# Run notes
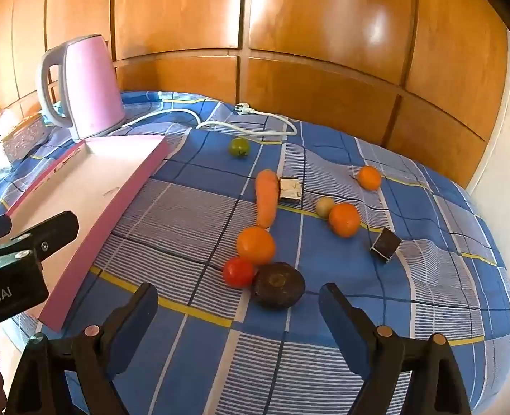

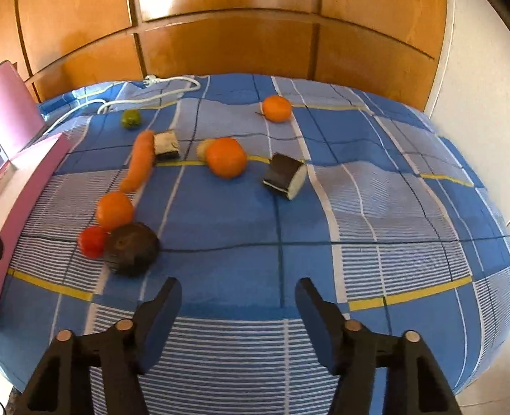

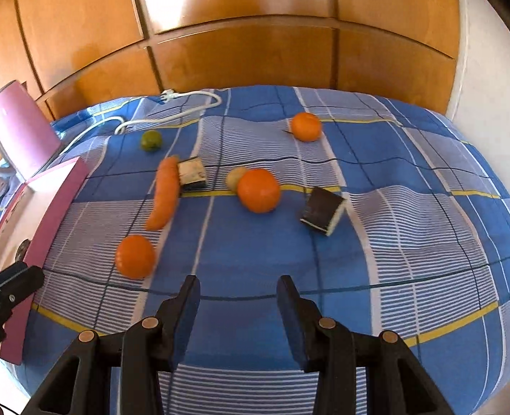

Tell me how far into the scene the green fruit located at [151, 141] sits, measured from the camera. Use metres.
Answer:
0.275
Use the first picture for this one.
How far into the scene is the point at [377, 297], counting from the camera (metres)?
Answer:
0.176
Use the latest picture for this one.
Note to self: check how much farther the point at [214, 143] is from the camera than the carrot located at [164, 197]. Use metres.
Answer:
0.091
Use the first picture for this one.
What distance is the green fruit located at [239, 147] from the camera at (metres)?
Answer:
0.332
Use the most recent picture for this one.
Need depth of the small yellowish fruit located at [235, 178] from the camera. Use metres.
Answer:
0.207
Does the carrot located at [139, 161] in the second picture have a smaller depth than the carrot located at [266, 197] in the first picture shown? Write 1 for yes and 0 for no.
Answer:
1
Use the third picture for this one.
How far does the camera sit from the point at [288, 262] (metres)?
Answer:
0.160
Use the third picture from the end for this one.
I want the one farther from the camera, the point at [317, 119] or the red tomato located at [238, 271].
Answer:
point at [317, 119]
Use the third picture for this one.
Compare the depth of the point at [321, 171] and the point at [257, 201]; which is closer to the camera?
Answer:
point at [257, 201]
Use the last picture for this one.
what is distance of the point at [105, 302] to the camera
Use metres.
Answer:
0.138
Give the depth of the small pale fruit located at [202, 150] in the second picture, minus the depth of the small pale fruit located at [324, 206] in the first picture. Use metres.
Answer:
-0.040
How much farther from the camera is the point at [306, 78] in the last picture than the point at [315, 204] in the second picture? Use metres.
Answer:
0.237
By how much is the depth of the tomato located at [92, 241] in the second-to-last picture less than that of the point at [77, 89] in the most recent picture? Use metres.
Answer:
0.247
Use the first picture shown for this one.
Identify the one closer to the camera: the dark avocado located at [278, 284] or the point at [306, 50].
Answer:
dark avocado located at [278, 284]
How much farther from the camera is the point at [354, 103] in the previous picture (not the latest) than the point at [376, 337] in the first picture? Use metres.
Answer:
0.286
